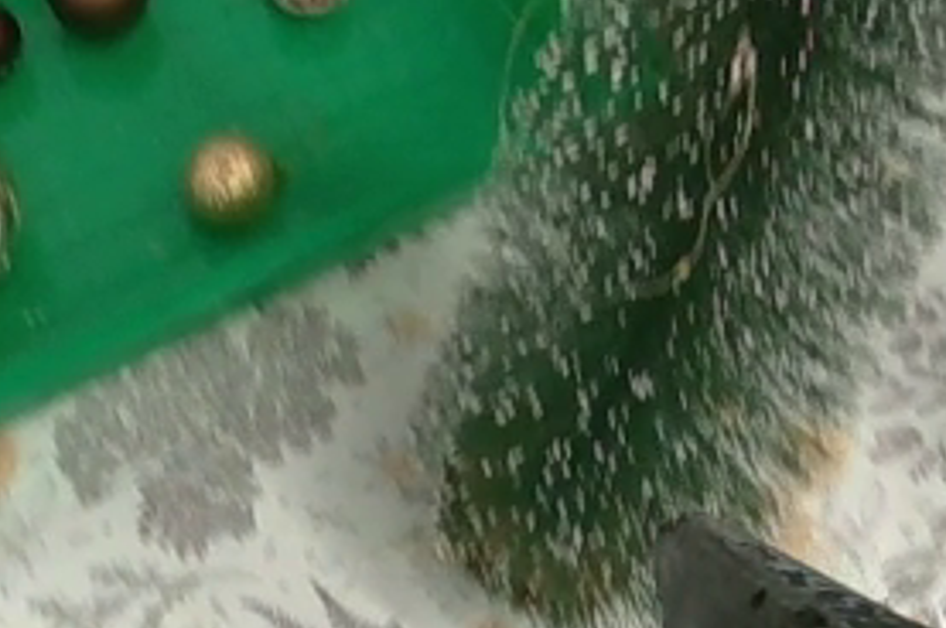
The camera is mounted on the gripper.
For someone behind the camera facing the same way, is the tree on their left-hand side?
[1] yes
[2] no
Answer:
[2]
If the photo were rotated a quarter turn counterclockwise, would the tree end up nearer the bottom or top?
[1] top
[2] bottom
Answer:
[1]
